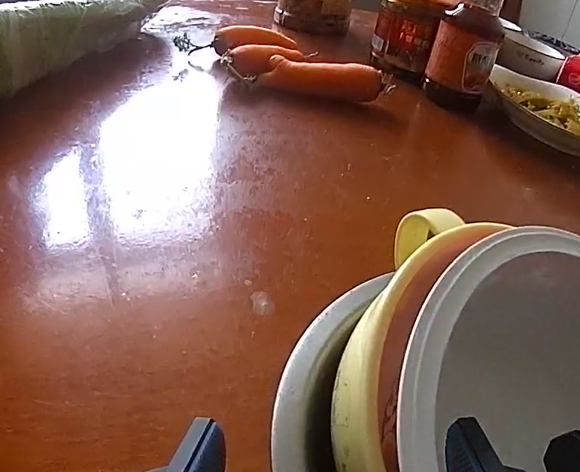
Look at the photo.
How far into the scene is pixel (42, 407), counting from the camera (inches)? About 5.7 inches.
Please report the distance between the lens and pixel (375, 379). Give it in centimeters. About 9.3 centimeters.
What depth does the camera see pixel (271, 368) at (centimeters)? About 17.3 centimeters.
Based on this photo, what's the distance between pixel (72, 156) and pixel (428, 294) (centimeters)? About 25.0 centimeters.
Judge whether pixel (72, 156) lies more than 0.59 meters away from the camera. No.
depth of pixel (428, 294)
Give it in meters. About 0.104 meters.
